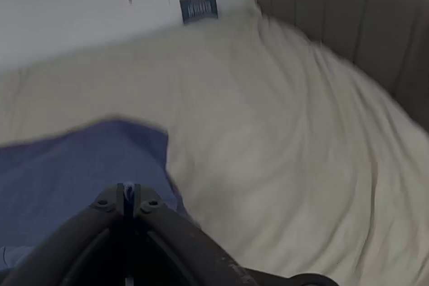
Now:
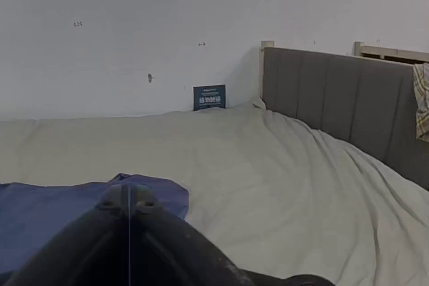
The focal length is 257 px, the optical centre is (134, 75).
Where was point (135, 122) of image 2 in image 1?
[121, 49]
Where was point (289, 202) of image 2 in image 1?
[282, 145]
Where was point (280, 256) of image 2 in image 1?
[269, 213]
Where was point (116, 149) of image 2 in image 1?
[102, 88]
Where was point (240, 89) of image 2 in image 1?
out of view
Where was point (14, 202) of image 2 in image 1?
[9, 175]
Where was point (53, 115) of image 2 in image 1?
[40, 56]
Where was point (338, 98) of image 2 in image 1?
[339, 12]
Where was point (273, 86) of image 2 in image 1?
out of view
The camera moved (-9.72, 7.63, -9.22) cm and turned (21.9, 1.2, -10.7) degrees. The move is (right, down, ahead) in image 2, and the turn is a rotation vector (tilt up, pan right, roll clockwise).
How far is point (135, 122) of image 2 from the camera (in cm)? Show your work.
Same point in image 1: (121, 49)
Lens distortion: small
Corrected for the turn = (121, 49) rotated by (-21.9, -1.2, 10.7) degrees = (111, 146)
Disparity in x = 111 - 135 = -24 px
Pixels from centre = 111 - 134 = -23 px
Depth = (focal length × move right - pixels from centre × move ahead) / disparity = (257 × (-9.72) - (-23) × (-9.22)) / (-24) = (-2498.04 - 212.06) / (-24) = -2710.1 / (-24) = 112.9 cm
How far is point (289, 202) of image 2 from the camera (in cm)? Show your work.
Same point in image 1: (282, 145)
Lens distortion: too large to triangulate
Depth ≈ 47.0 cm
